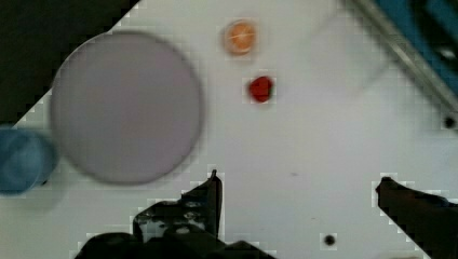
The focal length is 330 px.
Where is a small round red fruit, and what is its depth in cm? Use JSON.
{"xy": [261, 90], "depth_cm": 54.3}
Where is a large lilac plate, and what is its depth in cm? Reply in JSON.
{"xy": [128, 107], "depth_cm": 54.5}
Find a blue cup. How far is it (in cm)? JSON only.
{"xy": [22, 160], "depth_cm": 52.1}
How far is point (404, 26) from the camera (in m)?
0.525
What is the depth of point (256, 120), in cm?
54.7
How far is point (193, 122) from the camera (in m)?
0.545
